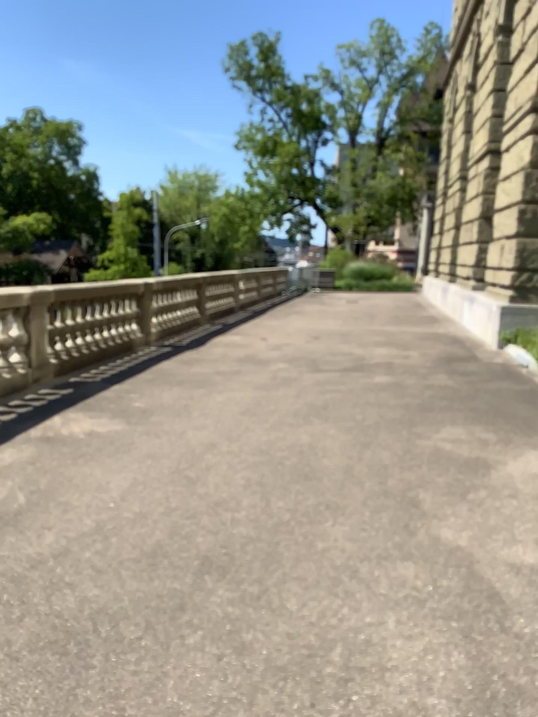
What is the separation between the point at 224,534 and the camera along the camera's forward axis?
10.0 ft

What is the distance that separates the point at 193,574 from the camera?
2686 mm

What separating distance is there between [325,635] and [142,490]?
66.6 inches

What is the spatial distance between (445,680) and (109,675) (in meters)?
1.18

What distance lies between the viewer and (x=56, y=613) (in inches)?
94.3

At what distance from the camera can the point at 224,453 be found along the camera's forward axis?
14.2ft

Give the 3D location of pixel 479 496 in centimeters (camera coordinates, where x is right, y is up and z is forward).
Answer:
(128, -88, 353)

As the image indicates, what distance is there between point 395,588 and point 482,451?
1953 millimetres

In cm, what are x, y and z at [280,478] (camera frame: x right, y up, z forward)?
(8, -84, 381)

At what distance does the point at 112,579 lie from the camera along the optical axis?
2.63 m

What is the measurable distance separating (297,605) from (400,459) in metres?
1.88

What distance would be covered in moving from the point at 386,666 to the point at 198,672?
68 cm

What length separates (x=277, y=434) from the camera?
4801 millimetres

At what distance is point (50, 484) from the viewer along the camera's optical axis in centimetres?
369

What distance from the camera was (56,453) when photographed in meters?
4.39

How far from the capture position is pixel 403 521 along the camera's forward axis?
127 inches

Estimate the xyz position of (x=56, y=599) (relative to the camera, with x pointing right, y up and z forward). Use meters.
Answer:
(-0.90, -1.06, 2.49)
